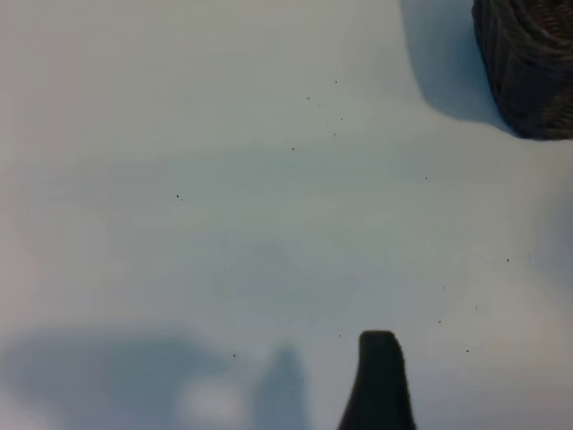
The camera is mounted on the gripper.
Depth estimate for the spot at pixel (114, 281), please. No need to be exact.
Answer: 33 cm
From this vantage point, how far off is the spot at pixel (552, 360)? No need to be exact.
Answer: 31 cm
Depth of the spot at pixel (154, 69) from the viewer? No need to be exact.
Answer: 41 cm
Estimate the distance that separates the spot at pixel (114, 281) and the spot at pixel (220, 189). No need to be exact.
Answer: 9 cm
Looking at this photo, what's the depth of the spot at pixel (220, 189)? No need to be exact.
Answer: 36 cm
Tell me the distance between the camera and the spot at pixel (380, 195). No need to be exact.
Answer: 36 cm
